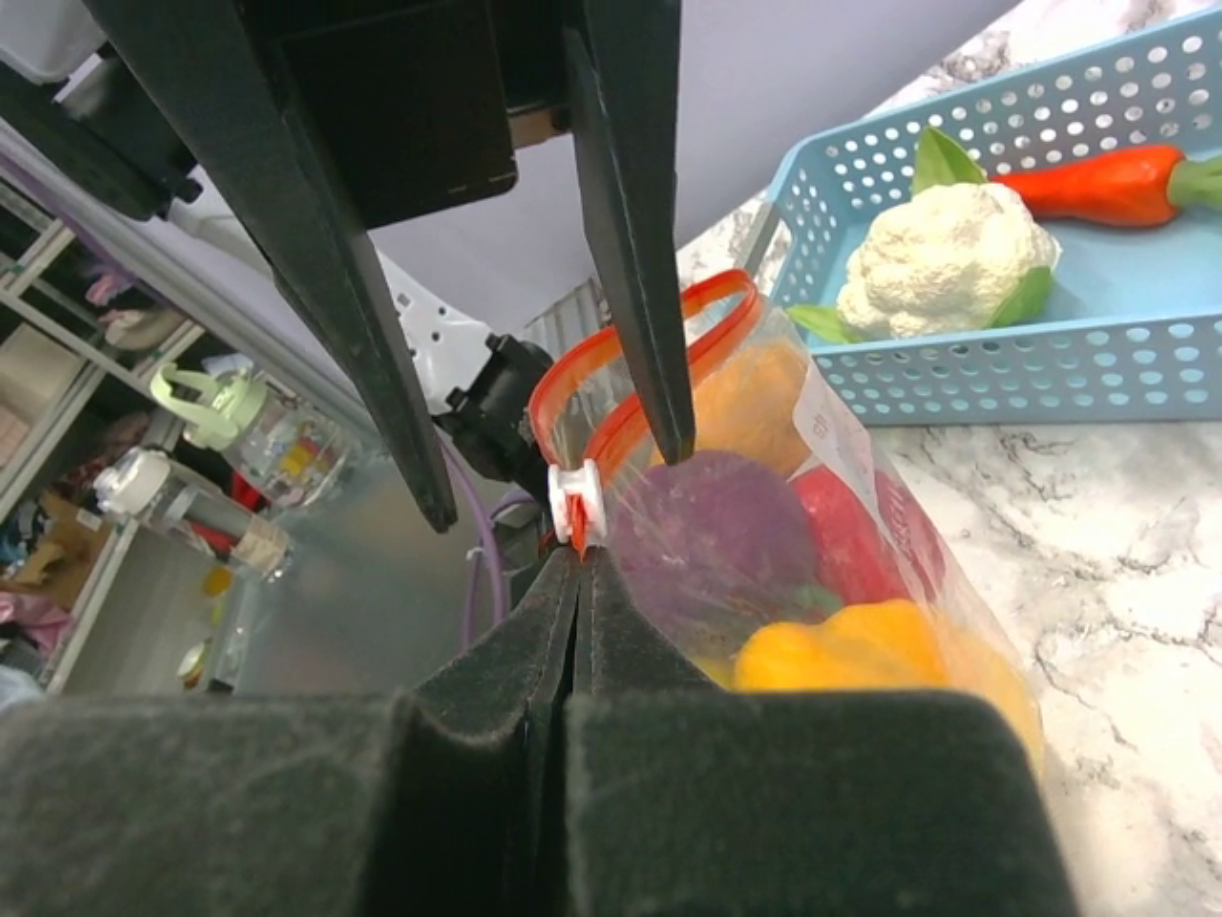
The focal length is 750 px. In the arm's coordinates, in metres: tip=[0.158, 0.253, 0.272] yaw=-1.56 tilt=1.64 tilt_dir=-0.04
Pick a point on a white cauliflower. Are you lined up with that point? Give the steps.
White cauliflower: at (944, 256)
Going straight down, the gripper lands at: (966, 882)
Error right in the picture ≈ 0.103 m (as if seen from straight overhead; perspective puts the point's pixel left of the landing spot)
Error up in the picture ≈ 0.268 m
Picture right, in the arm's axes = (cos(yaw), sin(yaw)) = (cos(-1.56), sin(-1.56)) = (0.011, -1.000)
Picture up, in the arm's axes = (-sin(yaw), cos(yaw)) = (1.000, 0.011)
Move = error right · picture right + error up · picture up = 0.103 · (0.011, -1.000) + 0.268 · (1.000, 0.011) = (0.269, -0.100) m
New position = tip + move = (0.158, 0.253) + (0.269, -0.100) = (0.427, 0.153) m
Distance to move = √(0.269² + (-0.100)²) = 0.287 m
Lined up (within 0.02 m)? 0.287 ≥ 0.02, so no
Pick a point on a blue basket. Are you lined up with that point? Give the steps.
Blue basket: at (1127, 342)
Going straight down, the gripper lands at: (966, 882)
Error right in the picture ≈ 0.147 m
Error up in the picture ≈ 0.167 m
Picture right, in the arm's axes = (cos(yaw), sin(yaw)) = (cos(-1.56), sin(-1.56)) = (0.011, -1.000)
Picture up, in the arm's axes = (-sin(yaw), cos(yaw)) = (1.000, 0.011)
Move = error right · picture right + error up · picture up = 0.147 · (0.011, -1.000) + 0.167 · (1.000, 0.011) = (0.169, -0.145) m
New position = tip + move = (0.158, 0.253) + (0.169, -0.145) = (0.327, 0.108) m
Distance to move = √(0.169² + (-0.145)²) = 0.223 m
Lined up (within 0.02 m)? 0.223 ≥ 0.02, so no
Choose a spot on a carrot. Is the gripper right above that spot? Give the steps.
Carrot: at (1138, 186)
Going straight down, the gripper lands at: (966, 882)
Error right in the picture ≈ 0.206 m
Error up in the picture ≈ 0.296 m
Picture right, in the arm's axes = (cos(yaw), sin(yaw)) = (cos(-1.56), sin(-1.56)) = (0.011, -1.000)
Picture up, in the arm's axes = (-sin(yaw), cos(yaw)) = (1.000, 0.011)
Move = error right · picture right + error up · picture up = 0.206 · (0.011, -1.000) + 0.296 · (1.000, 0.011) = (0.298, -0.203) m
New position = tip + move = (0.158, 0.253) + (0.298, -0.203) = (0.456, 0.050) m
Distance to move = √(0.298² + (-0.203)²) = 0.361 m
Lined up (within 0.02 m)? 0.361 ≥ 0.02, so no
